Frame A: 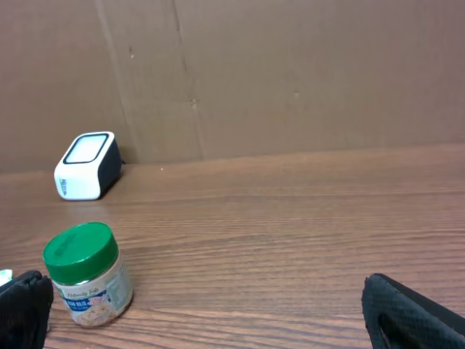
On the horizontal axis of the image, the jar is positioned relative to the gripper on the left.
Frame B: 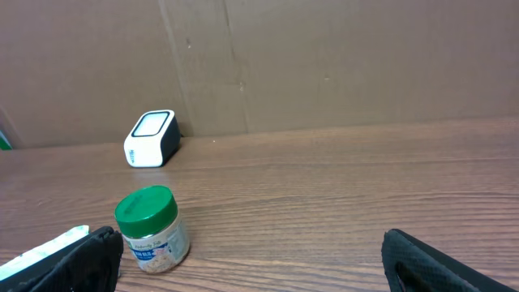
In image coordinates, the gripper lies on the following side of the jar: right.
